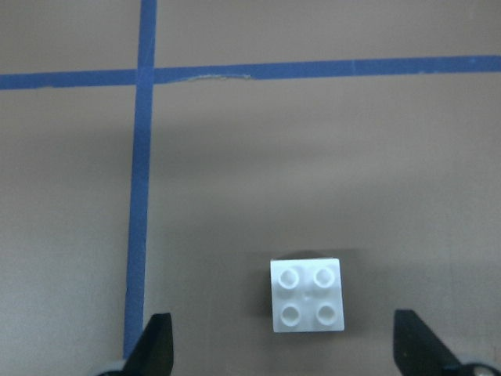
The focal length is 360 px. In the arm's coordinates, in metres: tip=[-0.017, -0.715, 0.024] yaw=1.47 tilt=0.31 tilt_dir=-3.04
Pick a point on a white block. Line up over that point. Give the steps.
White block: at (307, 295)
Where the gripper would land: (280, 318)
Gap right in the picture ≈ 0.012 m
Gap up in the picture ≈ 0.010 m
Picture right, in the arm's axes = (cos(yaw), sin(yaw)) = (cos(1.47), sin(1.47)) = (0.101, 0.995)
Picture up, in the arm's axes = (-sin(yaw), cos(yaw)) = (-0.995, 0.101)
Move = gap right × picture right + gap up × picture up = 0.012 × (0.101, 0.995) + 0.010 × (-0.995, 0.101) = (-0.009, 0.013) m
New position = tip + move = (-0.017, -0.715) + (-0.009, 0.013) = (-0.026, -0.702) m
Distance to move = √((-0.009)² + 0.013²) = 0.016 m
Lined up already (within 0.02 m)? 0.016 < 0.02, so yes
